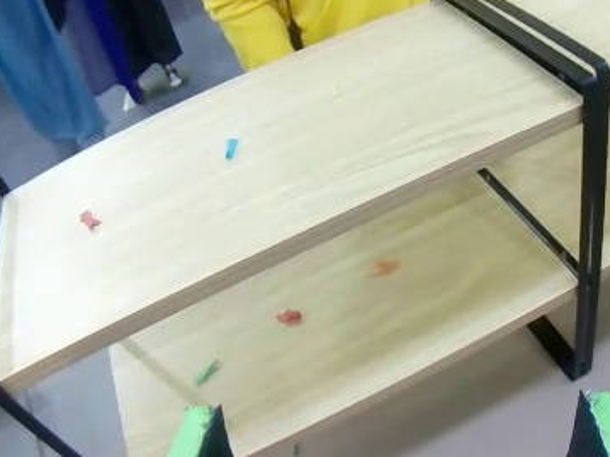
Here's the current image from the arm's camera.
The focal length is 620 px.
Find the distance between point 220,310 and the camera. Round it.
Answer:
It's about 56 centimetres away.
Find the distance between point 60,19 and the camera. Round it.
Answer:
It's about 234 centimetres away.
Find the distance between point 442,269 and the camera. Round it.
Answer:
It's about 52 centimetres away.
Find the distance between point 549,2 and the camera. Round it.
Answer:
It's about 43 centimetres away.
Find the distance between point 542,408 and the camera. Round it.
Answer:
It's about 56 centimetres away.
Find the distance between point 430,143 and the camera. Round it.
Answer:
It's about 36 centimetres away.
